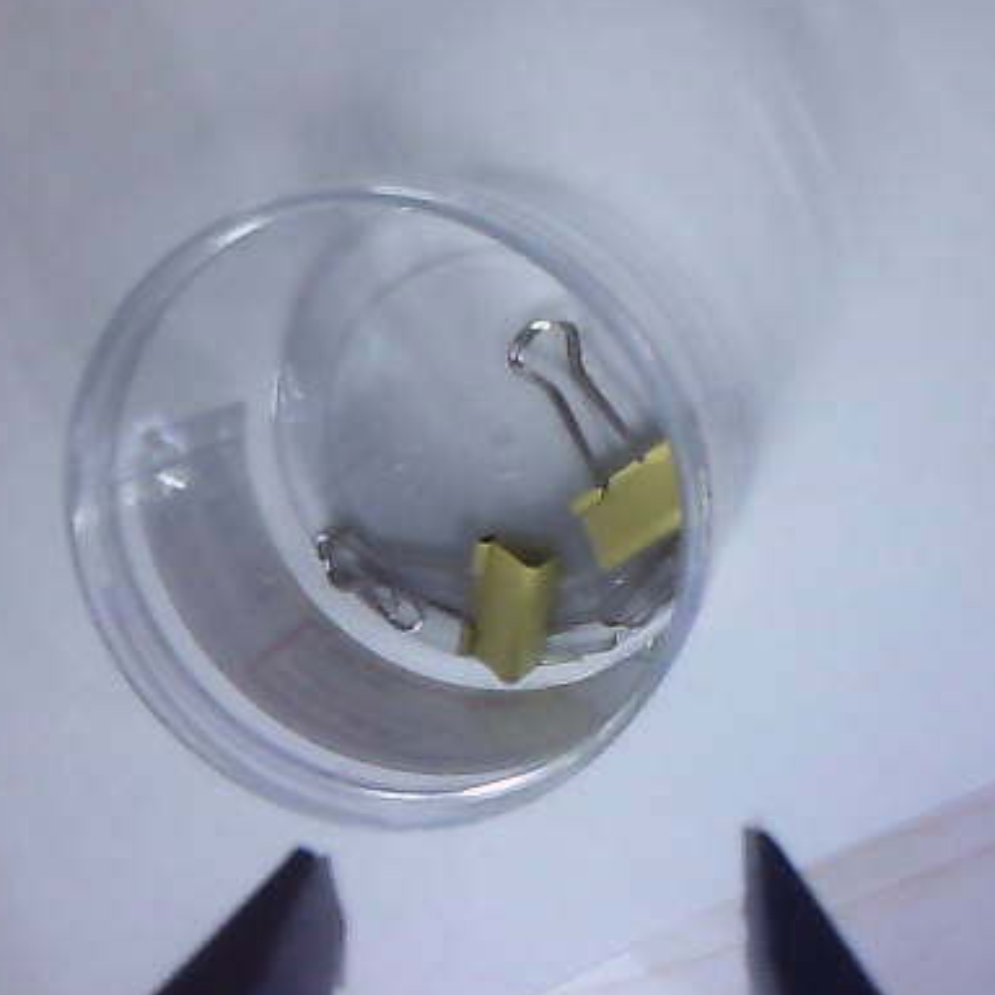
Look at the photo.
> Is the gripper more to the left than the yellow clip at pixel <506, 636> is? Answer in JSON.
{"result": false}
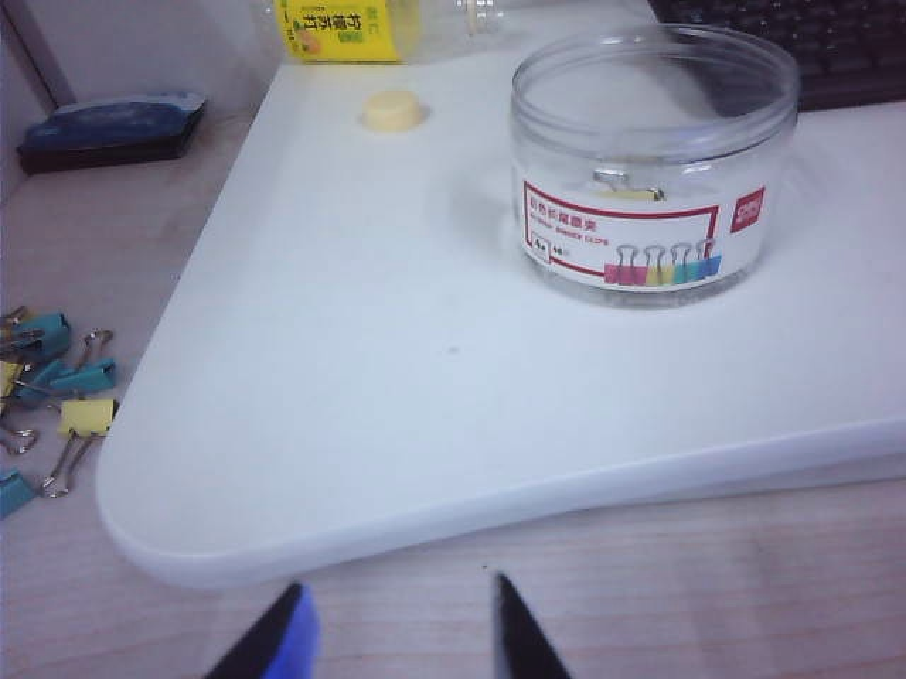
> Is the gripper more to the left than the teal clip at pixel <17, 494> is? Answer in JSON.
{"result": false}
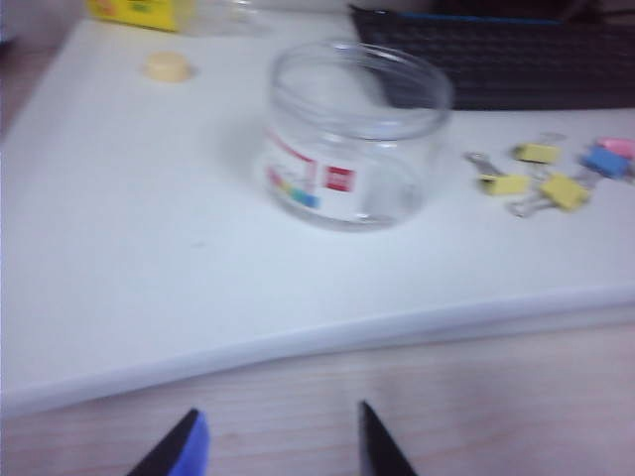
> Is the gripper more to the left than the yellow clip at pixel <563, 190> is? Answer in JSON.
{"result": true}
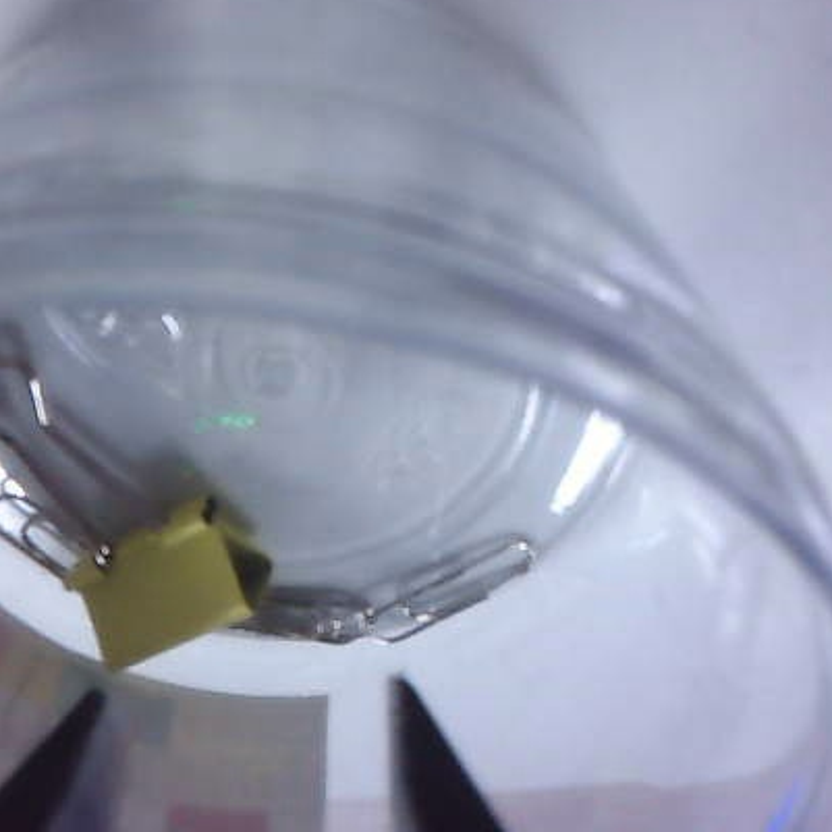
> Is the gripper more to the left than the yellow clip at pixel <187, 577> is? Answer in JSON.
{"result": false}
